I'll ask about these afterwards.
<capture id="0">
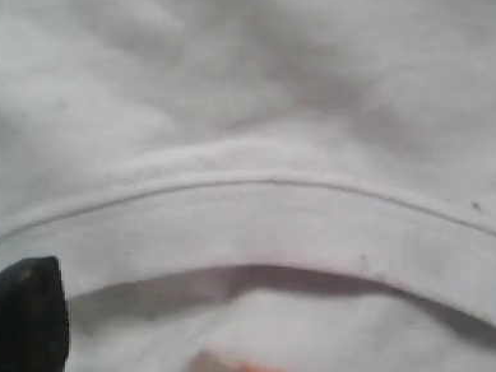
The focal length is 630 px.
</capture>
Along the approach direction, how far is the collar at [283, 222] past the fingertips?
2.0 cm.
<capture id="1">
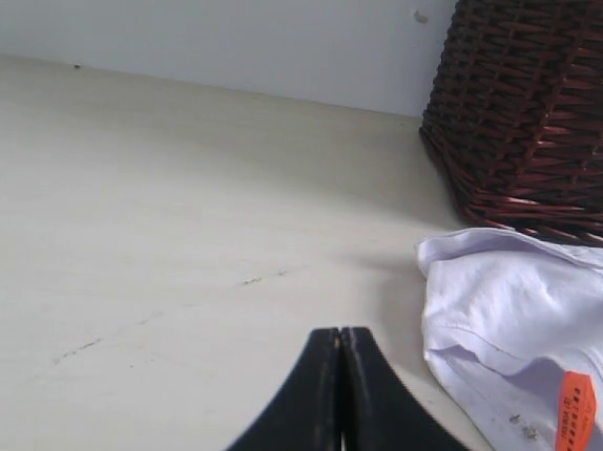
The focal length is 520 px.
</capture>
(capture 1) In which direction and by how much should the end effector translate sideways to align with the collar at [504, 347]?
Right 11.8 cm.
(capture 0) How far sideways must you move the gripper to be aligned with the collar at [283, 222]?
Left 0.6 cm.
